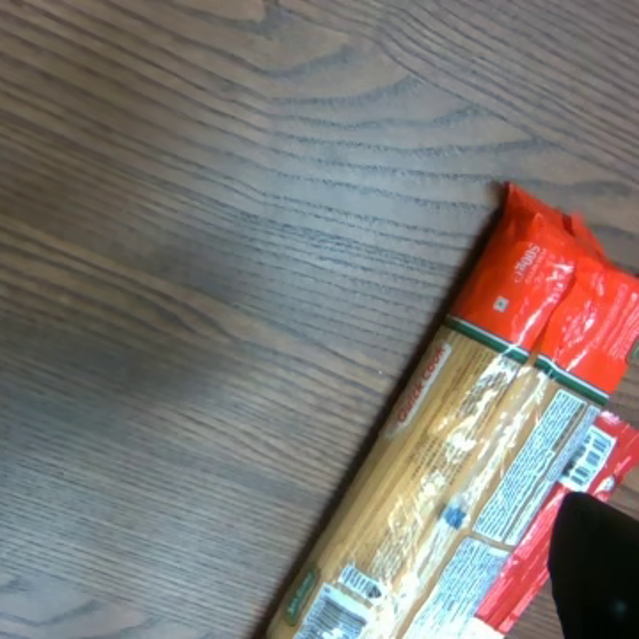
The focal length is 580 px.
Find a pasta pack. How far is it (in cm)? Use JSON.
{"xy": [524, 362], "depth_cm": 24.8}
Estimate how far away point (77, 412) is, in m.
0.268
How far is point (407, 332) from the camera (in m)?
0.275
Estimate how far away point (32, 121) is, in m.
0.240
